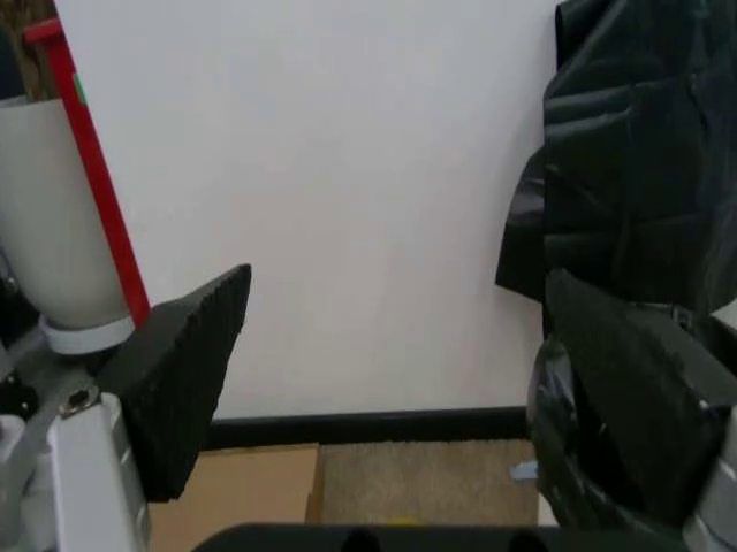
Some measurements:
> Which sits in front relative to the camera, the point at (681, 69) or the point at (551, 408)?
I'd say the point at (551, 408).
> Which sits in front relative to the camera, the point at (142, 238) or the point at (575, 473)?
I'd say the point at (575, 473).
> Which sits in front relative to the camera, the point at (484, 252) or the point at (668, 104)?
I'd say the point at (668, 104).
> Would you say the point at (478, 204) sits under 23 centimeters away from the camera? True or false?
false
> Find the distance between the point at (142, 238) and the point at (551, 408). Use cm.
About 60.4 centimeters, straight-line.
